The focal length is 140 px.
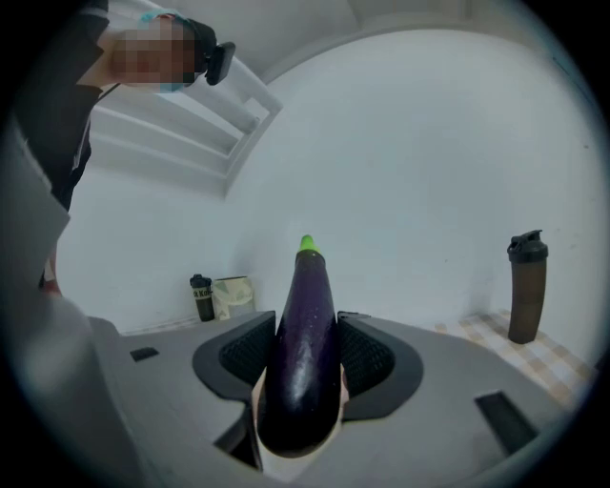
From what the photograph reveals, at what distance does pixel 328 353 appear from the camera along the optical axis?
0.269ft

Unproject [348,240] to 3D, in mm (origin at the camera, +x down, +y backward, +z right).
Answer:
(-8, -444, 132)

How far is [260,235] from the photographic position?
63.8cm

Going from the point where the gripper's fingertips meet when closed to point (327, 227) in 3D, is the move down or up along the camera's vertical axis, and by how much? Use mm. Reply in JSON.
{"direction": "up", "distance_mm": 106}

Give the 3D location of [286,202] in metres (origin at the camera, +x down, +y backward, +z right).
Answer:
(-0.165, -0.571, -0.082)

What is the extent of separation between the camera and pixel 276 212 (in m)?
0.594

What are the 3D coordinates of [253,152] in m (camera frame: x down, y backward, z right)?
(-0.521, -0.716, -0.306)

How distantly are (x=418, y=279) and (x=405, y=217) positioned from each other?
180 millimetres

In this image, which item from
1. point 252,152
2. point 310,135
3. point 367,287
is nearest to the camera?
point 367,287

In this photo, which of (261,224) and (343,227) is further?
(261,224)

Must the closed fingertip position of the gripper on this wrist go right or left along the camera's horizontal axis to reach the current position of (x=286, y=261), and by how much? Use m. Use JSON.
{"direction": "left", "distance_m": 0.072}

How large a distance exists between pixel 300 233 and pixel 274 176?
0.307m

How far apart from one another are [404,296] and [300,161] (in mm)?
611

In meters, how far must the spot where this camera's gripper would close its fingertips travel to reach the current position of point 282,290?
0.486

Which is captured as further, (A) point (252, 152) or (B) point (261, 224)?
(A) point (252, 152)

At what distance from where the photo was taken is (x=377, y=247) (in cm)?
40.0

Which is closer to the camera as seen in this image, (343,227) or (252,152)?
(343,227)

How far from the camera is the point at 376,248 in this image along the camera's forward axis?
401 millimetres

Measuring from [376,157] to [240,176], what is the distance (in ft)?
2.329

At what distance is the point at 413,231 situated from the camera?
0.351 m

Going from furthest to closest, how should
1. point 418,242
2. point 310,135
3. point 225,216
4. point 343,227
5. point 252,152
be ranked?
point 225,216, point 252,152, point 310,135, point 343,227, point 418,242

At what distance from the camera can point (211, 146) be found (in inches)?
29.95

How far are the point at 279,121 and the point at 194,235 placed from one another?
0.767 m

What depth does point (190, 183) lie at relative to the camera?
0.652m

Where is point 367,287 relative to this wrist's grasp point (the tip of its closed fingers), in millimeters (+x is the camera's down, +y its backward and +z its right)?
(82, -302, 192)

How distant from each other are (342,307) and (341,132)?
0.636m

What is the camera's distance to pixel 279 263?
57.5 centimetres
